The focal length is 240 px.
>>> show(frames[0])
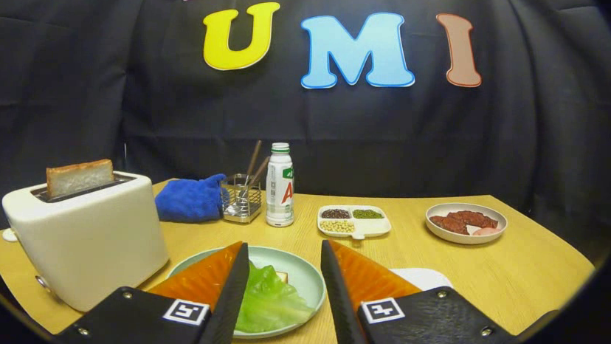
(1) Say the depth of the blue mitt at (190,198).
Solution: In camera coordinates, the blue mitt at (190,198) has a depth of 53.1 cm.
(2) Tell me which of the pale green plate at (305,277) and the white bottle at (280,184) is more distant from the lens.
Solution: Out of the pale green plate at (305,277) and the white bottle at (280,184), the one further from the camera is the white bottle.
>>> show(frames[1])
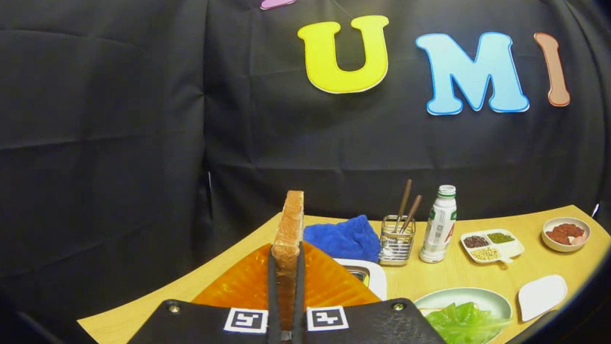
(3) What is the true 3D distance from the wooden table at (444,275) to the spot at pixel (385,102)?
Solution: The real-world distance between the wooden table at (444,275) and the spot at pixel (385,102) is approximately 57.8 cm.
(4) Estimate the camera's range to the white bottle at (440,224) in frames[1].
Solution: Along the camera's viewing axis, the white bottle at (440,224) in frames[1] is 44.4 cm out.
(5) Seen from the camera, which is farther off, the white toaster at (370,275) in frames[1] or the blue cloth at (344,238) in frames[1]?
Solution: Of the white toaster at (370,275) in frames[1] and the blue cloth at (344,238) in frames[1], the more distant from the viewpoint is the blue cloth.
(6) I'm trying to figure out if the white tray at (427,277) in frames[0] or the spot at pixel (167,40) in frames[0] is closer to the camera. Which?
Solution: Checking the white tray at (427,277) in frames[0] against the spot at pixel (167,40) in frames[0], the one with less depth is the white tray at (427,277) in frames[0].
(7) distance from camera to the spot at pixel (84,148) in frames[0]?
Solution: The spot at pixel (84,148) in frames[0] appears at a camera distance of 71.2 cm.
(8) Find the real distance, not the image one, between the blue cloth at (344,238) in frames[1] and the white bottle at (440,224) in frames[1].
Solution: The direct distance between the blue cloth at (344,238) in frames[1] and the white bottle at (440,224) in frames[1] works out to 21.9 cm.
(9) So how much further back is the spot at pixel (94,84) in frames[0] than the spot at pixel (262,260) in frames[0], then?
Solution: The extra depth of the spot at pixel (94,84) in frames[0] over the spot at pixel (262,260) in frames[0] is 30.7 cm.
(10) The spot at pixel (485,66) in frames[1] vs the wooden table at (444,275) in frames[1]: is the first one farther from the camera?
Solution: Yes
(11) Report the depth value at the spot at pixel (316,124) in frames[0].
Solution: The camera is separated from the spot at pixel (316,124) in frames[0] by 73.6 cm.
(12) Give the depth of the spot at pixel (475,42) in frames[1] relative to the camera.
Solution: Seen from the camera, the spot at pixel (475,42) in frames[1] lies at a depth of 51.0 cm.
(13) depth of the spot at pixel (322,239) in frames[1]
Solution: The estimated depth of the spot at pixel (322,239) in frames[1] from the camera is 54.5 cm.
